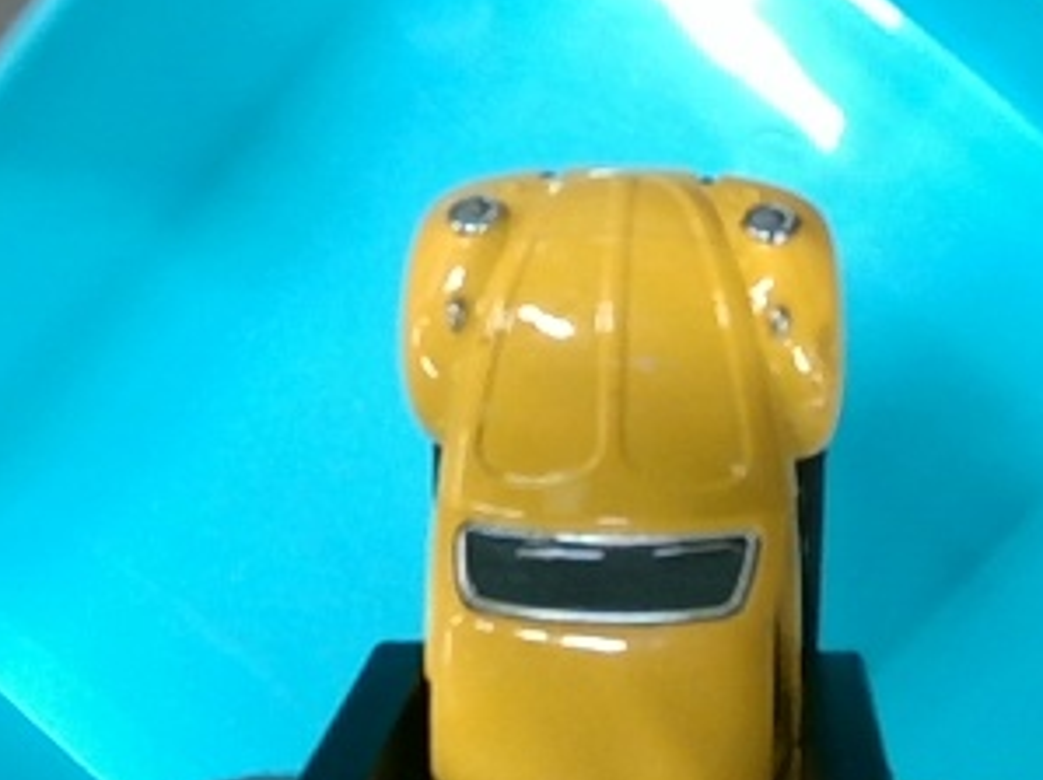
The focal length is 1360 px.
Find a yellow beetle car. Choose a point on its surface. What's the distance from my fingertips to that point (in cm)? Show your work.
Where the fingertips would meet: at (615, 772), depth ≈ 16.4 cm
Yellow beetle car: at (624, 334), depth ≈ 13.8 cm
Forward = object depth − fingertip depth = 13.8 − 16.4 = -2.6 cm
Right of the fingertips ≈ 0.3 cm
Down from the fingertips ≈ -5.5 cm
Total distance = √(forward² + right² + down²) = √((-2.6)² + 0.3² + (-5.5)²) = 6.1 cm
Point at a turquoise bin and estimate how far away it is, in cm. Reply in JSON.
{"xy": [40, 540], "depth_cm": 37.0}
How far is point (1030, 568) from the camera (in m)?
0.333
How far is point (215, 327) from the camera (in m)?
0.361
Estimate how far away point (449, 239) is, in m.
0.148
